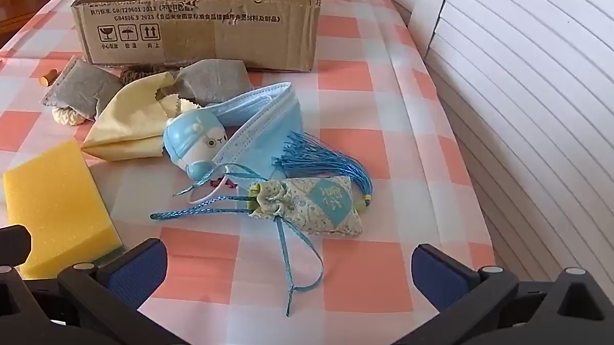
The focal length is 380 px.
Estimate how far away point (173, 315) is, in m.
0.20
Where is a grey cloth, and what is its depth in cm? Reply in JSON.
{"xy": [89, 88], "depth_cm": 30.8}
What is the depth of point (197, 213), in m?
0.26
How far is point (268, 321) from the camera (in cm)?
20.3
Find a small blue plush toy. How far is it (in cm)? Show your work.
Location: (196, 144)
Edge pixels: (174, 163), (217, 118)
Apparent size = √((217 − 174)² + (163 − 118)²) = 62 px
Actual size ≈ 4.4 cm
Distance from the camera = focal length × actual size / apparent size = 380 × 4.4 / 62 = 27.0 cm
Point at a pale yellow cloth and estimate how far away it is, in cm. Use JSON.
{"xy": [130, 123], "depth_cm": 27.8}
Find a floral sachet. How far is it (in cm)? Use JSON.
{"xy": [319, 207], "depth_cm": 23.7}
